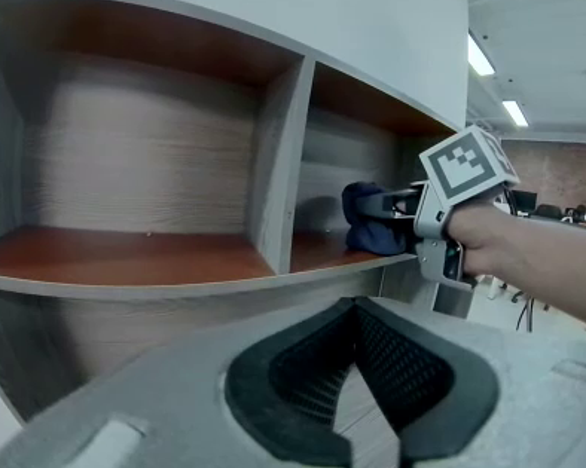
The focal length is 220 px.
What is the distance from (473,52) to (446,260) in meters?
2.37

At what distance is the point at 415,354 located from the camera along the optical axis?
0.07 m

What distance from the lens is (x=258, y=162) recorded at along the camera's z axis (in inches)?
10.65

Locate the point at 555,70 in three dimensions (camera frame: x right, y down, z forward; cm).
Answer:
(317.8, -196.7, 105.8)

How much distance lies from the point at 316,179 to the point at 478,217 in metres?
0.25

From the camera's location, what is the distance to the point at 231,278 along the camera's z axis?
209 mm

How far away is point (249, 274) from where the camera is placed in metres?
0.22

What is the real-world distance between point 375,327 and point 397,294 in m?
0.43

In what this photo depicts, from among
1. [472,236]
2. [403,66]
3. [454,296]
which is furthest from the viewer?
[454,296]

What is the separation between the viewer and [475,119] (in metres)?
3.12

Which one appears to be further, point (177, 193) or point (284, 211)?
point (177, 193)

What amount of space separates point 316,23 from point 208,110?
229 millimetres

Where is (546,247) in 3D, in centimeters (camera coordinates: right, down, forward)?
(21.7, 2.5, 12.0)

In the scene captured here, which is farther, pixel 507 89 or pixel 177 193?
pixel 507 89

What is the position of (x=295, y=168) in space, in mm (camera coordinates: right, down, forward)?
(1, -57, 196)

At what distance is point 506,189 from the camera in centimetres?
15.1

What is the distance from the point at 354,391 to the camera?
17.48 inches

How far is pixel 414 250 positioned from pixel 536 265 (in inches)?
5.78

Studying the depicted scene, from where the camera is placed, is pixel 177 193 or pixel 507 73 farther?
pixel 507 73

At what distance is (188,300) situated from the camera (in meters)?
0.33

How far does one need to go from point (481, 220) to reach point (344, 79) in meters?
0.20

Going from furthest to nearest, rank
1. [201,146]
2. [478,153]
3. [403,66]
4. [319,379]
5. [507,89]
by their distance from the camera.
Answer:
[507,89] → [403,66] → [201,146] → [478,153] → [319,379]

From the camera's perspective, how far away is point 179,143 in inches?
10.44
